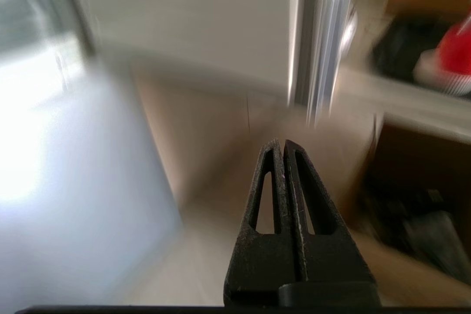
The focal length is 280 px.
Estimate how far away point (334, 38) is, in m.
0.416
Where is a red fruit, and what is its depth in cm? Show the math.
Position in the image: (467, 44)
Edge pixels: (465, 74), (469, 21)
Span in the image = sqrt((469 - 465)^2 + (74 - 21)^2) = 53 px
Physical span ≈ 8.8 cm
Depth = focal length * physical span / span in the image = 280 * 8.8 / 53 = 46.5 cm
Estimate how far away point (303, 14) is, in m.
0.380
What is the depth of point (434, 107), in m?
0.451
